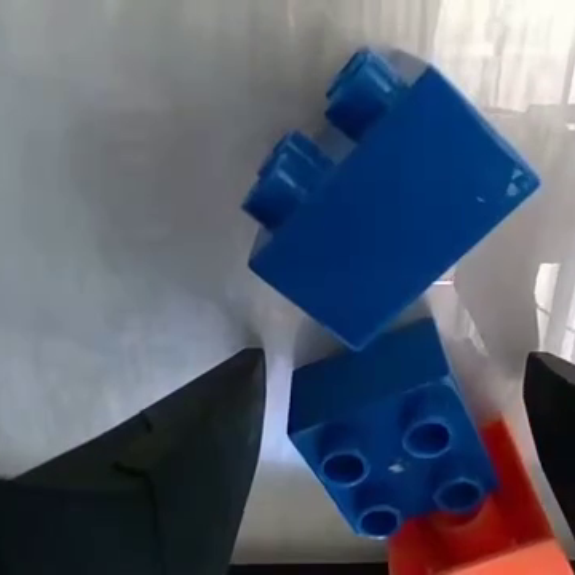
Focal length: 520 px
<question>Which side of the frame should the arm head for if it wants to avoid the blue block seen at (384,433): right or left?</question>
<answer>Left.</answer>
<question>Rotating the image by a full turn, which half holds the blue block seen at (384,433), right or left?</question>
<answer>Right.</answer>
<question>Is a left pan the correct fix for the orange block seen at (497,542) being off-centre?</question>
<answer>No.</answer>
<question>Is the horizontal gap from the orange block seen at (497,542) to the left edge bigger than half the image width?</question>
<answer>Yes.</answer>
